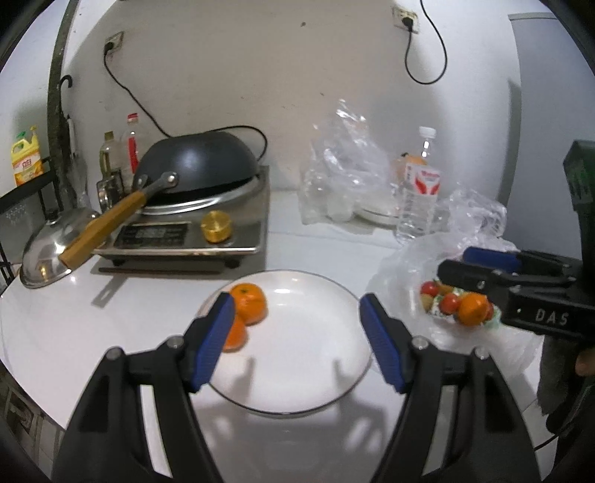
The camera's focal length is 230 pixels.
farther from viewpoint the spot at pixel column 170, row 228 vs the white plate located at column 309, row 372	the spot at pixel column 170, row 228
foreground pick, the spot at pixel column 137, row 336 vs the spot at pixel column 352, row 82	the spot at pixel column 137, row 336
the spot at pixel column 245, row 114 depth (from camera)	57 cm
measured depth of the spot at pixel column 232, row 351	20 cm
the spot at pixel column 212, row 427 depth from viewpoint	13 cm
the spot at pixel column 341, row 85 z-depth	53 cm
